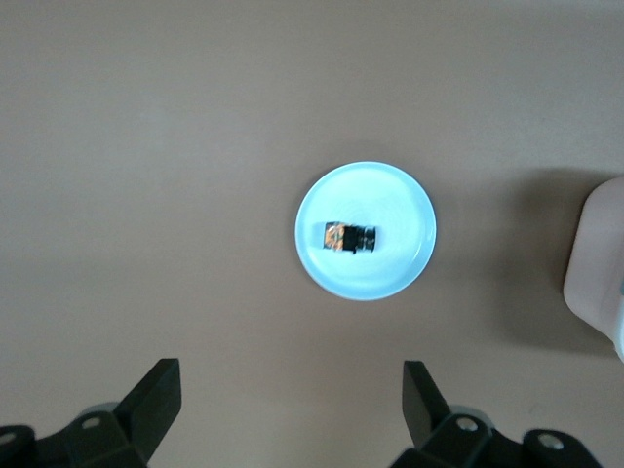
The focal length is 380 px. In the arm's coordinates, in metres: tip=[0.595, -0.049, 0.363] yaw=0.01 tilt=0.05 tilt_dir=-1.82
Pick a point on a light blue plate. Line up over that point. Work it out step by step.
Light blue plate: pixel (361, 194)
Where the gripper would land: (311, 247)
Error right in the picture ≈ 0.068 m
Error up in the picture ≈ 0.071 m
Picture right, in the arm's axes = (cos(yaw), sin(yaw)) = (cos(0.01), sin(0.01)) = (1.000, 0.010)
Picture up, in the arm's axes = (-sin(yaw), cos(yaw)) = (-0.010, 1.000)
Move = error right · picture right + error up · picture up = 0.068 · (1.000, 0.010) + 0.071 · (-0.010, 1.000) = (0.067, 0.072) m
New position = tip + move = (0.595, -0.049) + (0.067, 0.072) = (0.662, 0.023) m
Length of the move = √(0.067² + 0.072²) = 0.098 m
Lined up already (within 0.02 m)? 0.098 ≥ 0.02, so no
